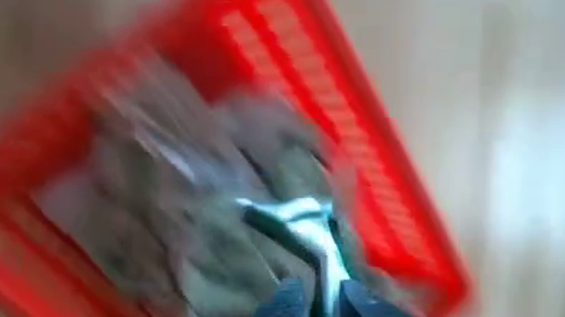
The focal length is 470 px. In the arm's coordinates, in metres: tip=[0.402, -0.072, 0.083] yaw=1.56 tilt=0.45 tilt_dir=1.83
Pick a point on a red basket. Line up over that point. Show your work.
Red basket: pixel (250, 33)
Going straight down, the gripper lands at: (253, 243)
Gap right in the picture ≈ 0.013 m
Gap up in the picture ≈ 0.069 m
Picture right, in the arm's axes = (cos(yaw), sin(yaw)) = (cos(1.56), sin(1.56)) = (0.011, 1.000)
Picture up, in the arm's axes = (-sin(yaw), cos(yaw)) = (-1.000, 0.011)
Move = gap right · picture right + gap up · picture up = 0.013 · (0.011, 1.000) + 0.069 · (-1.000, 0.011) = (-0.069, 0.014) m
Goal = tip + move = (0.402, -0.072) + (-0.069, 0.014) = (0.333, -0.058) m
Length of the move = √((-0.069)² + 0.014²) = 0.070 m
Lined up to begin with (within 0.02 m)? 0.070 ≥ 0.02, so no
